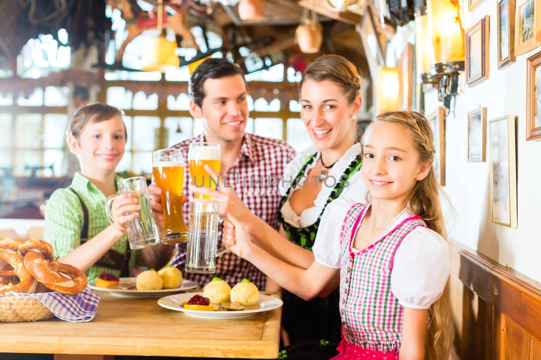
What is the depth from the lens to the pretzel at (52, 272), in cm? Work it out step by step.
Opposite edges: (24, 260), (86, 286)
Real size parallel to the image plane ~ 18.3 cm
Size in the image = sqrt((86 - 24)**2 + (286 - 260)**2) = 67 px
Focal length ~ 510 px
Distance = focal length * real size / size in the image = 510 * 18.3 / 67 = 139.3 cm
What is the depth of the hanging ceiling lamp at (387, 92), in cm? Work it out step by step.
Opposite edges: (385, 66), (385, 112)
Real size parallel to the image plane ~ 35.2 cm
Size in the image = 112 - 66 = 46 px
Distance = focal length * real size / size in the image = 510 * 35.2 / 46 = 390.3 cm
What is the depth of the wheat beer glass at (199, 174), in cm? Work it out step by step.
Opposite edges: (204, 141), (204, 198)
Real size parallel to the image plane ~ 18.4 cm
Size in the image = 198 - 141 = 57 px
Distance = focal length * real size / size in the image = 510 * 18.4 / 57 = 164.6 cm
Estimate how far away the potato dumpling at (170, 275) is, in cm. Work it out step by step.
Opposite edges: (158, 274), (182, 274)
Real size parallel to the image plane ~ 8.2 cm
Size in the image = 182 - 158 = 24 px
Distance = focal length * real size / size in the image = 510 * 8.2 / 24 = 174.2 cm
